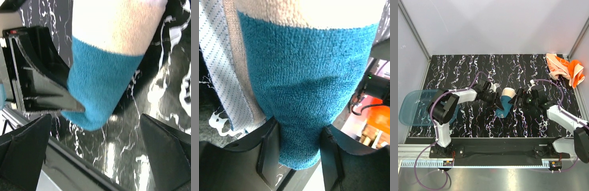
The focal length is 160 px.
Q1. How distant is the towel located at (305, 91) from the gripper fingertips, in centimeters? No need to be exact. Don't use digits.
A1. Six centimetres

